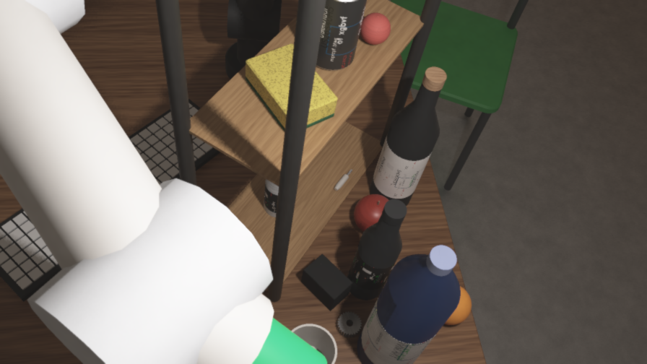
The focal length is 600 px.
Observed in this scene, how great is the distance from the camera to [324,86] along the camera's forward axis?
2.430 feet

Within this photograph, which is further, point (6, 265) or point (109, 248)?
point (6, 265)

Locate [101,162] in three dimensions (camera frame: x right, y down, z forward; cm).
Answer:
(-14.2, -1.2, 38.6)

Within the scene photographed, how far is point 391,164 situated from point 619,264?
1.51 metres

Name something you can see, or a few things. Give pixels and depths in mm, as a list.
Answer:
- bottle (411, 308): 698 mm
- sponge (275, 87): 730 mm
- gear (352, 321): 921 mm
- box (326, 282): 917 mm

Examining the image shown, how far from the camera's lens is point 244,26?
1.06 m

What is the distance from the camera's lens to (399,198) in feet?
3.36

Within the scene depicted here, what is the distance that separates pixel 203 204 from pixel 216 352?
0.10 metres

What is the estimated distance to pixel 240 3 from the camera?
1.04 metres

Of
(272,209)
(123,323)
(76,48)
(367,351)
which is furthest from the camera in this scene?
(76,48)

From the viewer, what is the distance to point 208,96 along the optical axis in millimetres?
1153

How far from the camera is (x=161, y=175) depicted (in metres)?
1.02

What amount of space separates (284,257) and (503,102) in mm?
1885

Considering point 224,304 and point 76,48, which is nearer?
point 224,304

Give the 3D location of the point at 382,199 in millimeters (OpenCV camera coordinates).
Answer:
(97, 29, 995)

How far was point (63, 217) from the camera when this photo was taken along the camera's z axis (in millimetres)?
377

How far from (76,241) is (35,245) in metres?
0.62

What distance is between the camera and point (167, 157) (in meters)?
1.05
